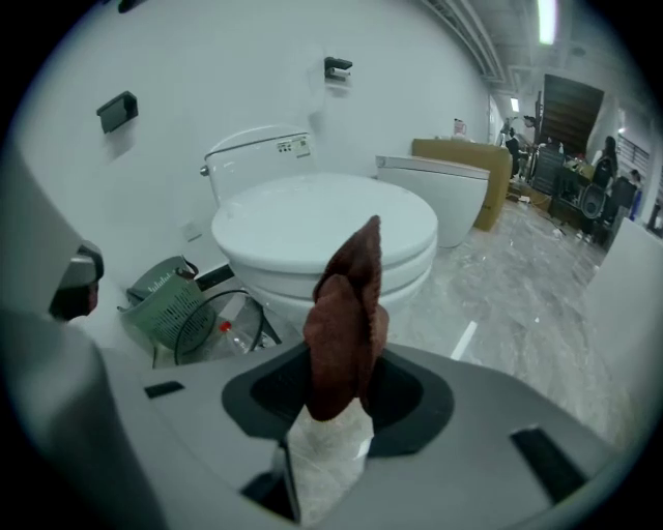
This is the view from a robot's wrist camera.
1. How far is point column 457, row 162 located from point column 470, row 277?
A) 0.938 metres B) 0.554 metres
A
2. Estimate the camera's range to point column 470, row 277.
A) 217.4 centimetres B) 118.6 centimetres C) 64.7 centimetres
C
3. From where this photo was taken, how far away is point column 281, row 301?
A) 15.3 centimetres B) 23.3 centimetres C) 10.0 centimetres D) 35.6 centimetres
A
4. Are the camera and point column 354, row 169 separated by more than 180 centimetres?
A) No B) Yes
A
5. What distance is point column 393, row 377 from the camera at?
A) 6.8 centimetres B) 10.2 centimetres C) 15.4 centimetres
A
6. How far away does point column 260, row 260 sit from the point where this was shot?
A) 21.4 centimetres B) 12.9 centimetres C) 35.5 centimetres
B
